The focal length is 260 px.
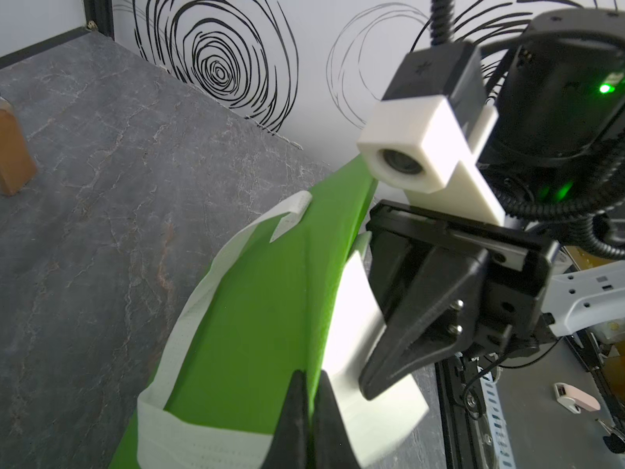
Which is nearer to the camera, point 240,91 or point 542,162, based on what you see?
point 542,162

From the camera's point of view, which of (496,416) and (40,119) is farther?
(496,416)

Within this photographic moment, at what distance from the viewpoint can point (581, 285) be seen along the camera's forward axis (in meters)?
0.33

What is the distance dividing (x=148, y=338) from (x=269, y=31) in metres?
0.48

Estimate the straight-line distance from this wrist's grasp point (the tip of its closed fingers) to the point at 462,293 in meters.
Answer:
0.09

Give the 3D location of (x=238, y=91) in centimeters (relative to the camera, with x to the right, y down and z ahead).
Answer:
(-15.2, -27.3, 53.5)

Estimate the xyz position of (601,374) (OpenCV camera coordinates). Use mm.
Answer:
(709, 321, 647)

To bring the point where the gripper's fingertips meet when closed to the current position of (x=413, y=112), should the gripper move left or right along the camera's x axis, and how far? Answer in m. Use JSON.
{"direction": "right", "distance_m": 0.039}

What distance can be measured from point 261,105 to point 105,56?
0.26 meters

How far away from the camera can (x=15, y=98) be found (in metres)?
0.32

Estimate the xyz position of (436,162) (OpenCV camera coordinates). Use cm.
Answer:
(4.6, -2.5, 9.9)

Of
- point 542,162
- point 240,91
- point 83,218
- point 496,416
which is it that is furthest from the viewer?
point 240,91

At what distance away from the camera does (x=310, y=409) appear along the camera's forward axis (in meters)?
0.08

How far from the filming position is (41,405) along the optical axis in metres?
0.20

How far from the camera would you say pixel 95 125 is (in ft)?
1.15

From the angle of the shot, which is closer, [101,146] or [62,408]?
[62,408]

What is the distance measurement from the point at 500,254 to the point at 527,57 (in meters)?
0.10

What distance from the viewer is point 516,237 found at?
0.13 metres

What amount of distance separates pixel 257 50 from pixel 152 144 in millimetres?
253

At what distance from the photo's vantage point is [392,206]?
18.0 cm

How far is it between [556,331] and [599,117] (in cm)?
31.3

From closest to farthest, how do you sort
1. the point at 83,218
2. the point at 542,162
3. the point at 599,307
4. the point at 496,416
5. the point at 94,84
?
1. the point at 542,162
2. the point at 83,218
3. the point at 599,307
4. the point at 94,84
5. the point at 496,416

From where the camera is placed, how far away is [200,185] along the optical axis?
0.38m

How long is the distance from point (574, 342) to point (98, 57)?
1.13 meters

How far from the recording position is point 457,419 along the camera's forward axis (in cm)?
38.2

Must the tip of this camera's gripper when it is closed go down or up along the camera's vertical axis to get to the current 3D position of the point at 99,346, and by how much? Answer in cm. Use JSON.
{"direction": "down", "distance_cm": 4.5}

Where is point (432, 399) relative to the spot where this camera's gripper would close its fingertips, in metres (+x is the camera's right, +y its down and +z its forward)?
(0.176, 0.174, 0.287)
